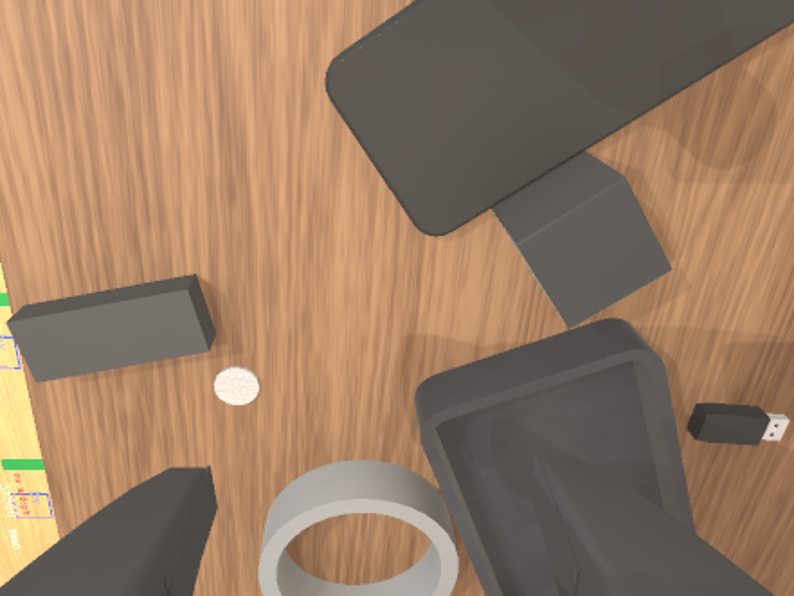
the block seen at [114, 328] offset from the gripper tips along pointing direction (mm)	106
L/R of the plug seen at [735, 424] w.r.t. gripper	right
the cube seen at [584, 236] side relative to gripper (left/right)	right
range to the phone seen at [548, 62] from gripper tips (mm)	149
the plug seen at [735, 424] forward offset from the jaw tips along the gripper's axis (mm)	121
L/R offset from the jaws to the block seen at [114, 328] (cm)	left by 10
